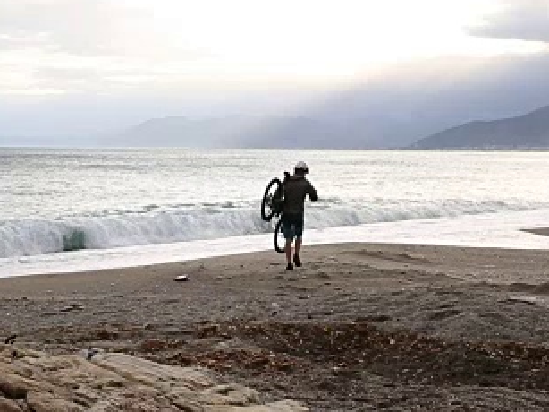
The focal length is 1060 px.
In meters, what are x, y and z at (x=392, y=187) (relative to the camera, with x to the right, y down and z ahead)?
(7.45, -1.17, 67.77)

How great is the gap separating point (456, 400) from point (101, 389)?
3048mm

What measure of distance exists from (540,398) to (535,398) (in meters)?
0.05

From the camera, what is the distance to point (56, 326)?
12506 millimetres

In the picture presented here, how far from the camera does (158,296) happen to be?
15.7 meters

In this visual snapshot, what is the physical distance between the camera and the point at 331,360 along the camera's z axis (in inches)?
409

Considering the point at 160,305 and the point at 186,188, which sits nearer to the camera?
the point at 160,305

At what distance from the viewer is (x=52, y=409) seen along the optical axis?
627 centimetres

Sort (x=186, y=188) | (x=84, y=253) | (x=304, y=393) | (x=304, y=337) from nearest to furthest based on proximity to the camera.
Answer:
1. (x=304, y=393)
2. (x=304, y=337)
3. (x=84, y=253)
4. (x=186, y=188)

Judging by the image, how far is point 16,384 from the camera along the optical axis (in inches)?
252

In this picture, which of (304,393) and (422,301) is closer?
(304,393)

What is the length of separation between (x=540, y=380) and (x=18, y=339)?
5322 mm

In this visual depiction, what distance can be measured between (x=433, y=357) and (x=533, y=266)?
10.8m

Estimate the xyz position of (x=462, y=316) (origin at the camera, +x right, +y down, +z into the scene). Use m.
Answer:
(2.02, 1.19, 11.51)

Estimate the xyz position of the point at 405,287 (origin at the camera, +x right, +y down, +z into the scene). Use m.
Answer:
(1.94, 1.22, 15.90)

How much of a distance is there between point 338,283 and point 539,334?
5.96 meters

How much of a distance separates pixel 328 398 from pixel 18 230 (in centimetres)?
2131

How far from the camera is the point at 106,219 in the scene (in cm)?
3204

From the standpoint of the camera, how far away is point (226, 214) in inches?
1394

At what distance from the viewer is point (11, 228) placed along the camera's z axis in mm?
28970

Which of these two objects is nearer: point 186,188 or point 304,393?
point 304,393

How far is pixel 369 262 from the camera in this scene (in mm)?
19978

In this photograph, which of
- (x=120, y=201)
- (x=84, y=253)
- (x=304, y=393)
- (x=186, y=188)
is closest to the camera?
(x=304, y=393)
